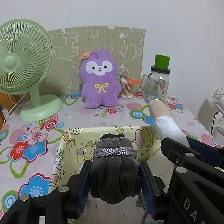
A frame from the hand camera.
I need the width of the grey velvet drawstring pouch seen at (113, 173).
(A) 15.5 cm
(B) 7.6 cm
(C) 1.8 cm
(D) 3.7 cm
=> (D)
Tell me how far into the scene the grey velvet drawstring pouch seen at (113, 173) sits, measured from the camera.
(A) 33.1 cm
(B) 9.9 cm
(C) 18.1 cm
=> (B)
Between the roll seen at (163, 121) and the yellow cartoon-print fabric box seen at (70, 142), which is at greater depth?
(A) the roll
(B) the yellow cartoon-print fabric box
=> (B)
